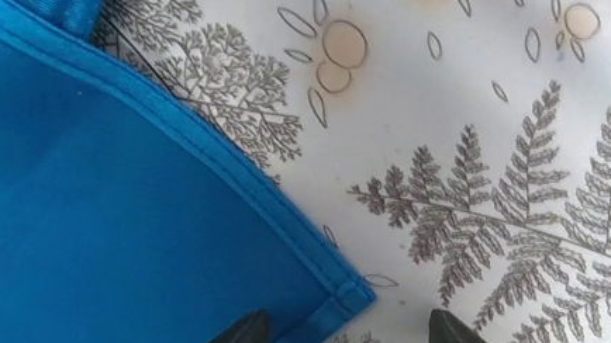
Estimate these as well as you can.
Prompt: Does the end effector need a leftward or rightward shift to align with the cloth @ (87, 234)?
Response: It's left for the cloth @ (87, 234).

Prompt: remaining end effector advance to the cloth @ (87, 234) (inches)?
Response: 0.8 in forward.

